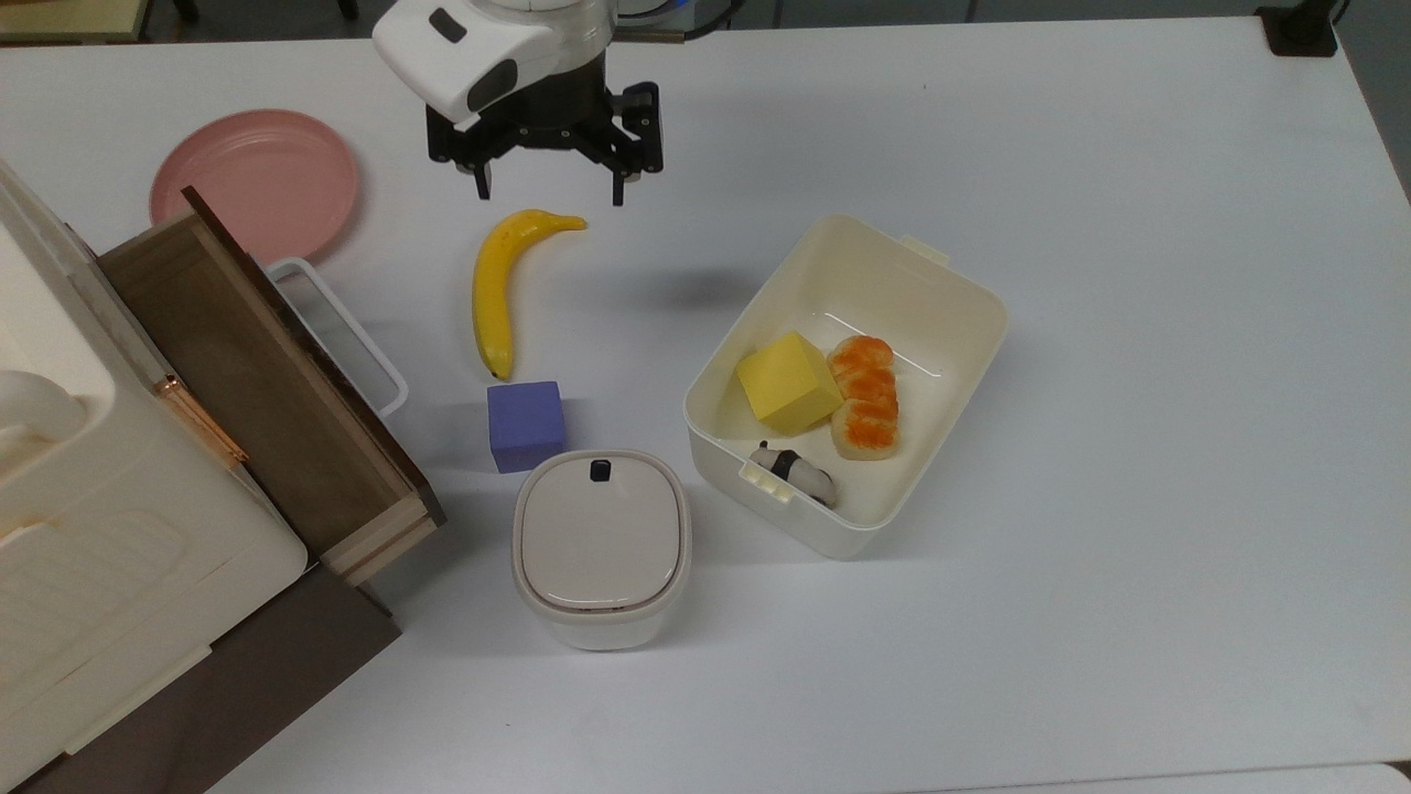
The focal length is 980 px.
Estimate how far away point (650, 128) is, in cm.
61.3
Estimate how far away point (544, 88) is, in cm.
54.2
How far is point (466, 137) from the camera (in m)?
0.645
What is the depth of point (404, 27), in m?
0.492
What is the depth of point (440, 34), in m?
0.489
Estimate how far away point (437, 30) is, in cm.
49.0
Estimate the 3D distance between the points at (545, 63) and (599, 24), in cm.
3.5
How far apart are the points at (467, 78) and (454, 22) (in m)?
0.031
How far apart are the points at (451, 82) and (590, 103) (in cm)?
10.8
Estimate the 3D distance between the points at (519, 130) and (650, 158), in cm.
8.8
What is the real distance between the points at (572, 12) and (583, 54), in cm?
3.5
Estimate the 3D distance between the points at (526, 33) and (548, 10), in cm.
1.6
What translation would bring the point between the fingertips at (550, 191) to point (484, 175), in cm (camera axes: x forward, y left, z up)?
-2.4, 4.1, 0.5
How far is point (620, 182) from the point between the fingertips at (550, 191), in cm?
5.8
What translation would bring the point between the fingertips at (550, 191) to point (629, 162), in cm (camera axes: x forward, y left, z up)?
-4.0, -5.9, 1.1
